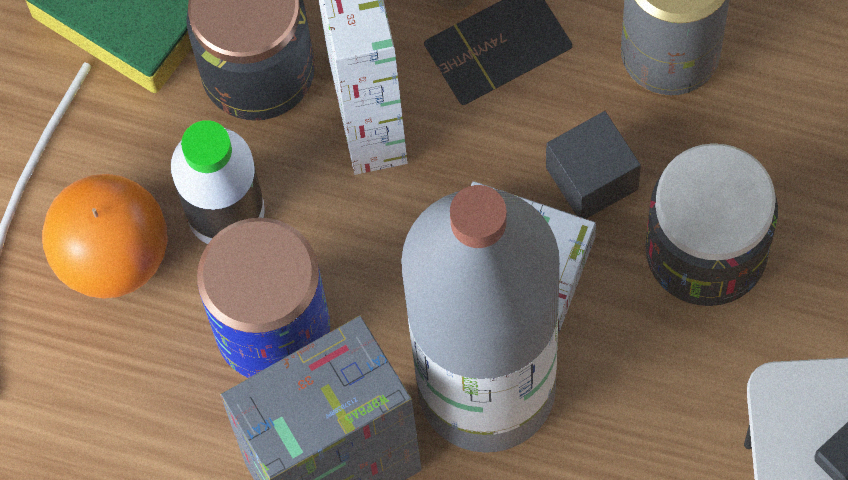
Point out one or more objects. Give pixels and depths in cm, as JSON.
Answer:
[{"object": "card", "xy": [496, 46], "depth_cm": 180.7}, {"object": "jar", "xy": [711, 224], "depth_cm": 165.6}]

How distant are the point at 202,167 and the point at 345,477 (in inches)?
8.26

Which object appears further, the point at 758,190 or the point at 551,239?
the point at 758,190

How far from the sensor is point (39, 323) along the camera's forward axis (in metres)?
1.752

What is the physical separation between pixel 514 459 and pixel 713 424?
12.8cm

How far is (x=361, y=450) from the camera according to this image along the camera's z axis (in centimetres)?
159.8

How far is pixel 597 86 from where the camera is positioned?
1795 mm

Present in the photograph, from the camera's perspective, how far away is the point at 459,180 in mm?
1776

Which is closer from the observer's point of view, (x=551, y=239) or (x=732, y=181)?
(x=551, y=239)

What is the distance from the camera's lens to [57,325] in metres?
1.751

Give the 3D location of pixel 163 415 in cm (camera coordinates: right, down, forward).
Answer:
(-16.6, 11.2, 172.7)

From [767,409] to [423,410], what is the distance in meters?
0.242

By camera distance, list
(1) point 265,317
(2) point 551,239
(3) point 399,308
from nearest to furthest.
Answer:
(2) point 551,239, (1) point 265,317, (3) point 399,308

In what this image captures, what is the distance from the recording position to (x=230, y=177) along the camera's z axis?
1682mm

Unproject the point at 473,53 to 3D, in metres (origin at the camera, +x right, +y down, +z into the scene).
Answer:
(0.033, -0.124, 1.806)

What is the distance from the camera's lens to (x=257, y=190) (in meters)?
1.729

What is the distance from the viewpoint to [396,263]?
5.765ft

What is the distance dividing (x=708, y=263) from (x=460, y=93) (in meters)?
0.228
